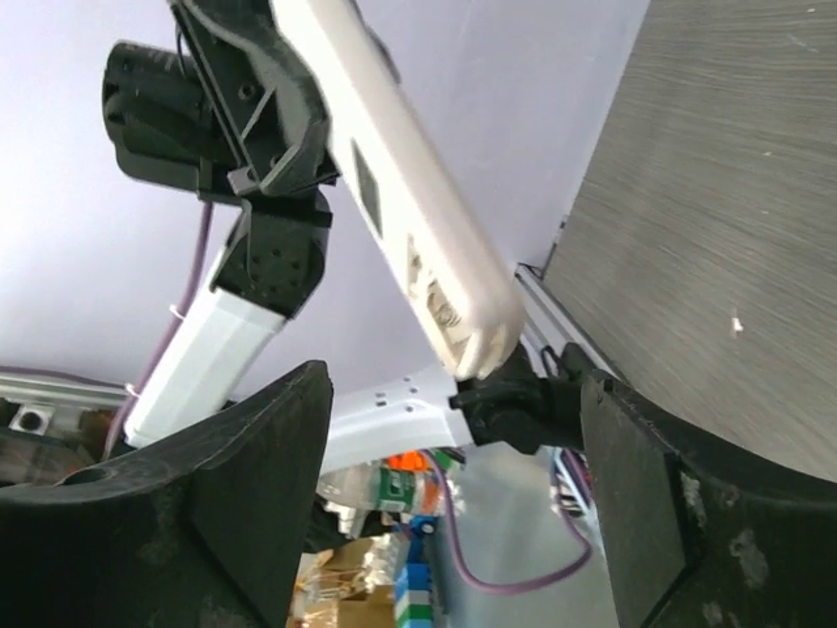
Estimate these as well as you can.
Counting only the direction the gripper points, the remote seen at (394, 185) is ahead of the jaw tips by 28 millimetres.
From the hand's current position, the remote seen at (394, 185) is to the left.
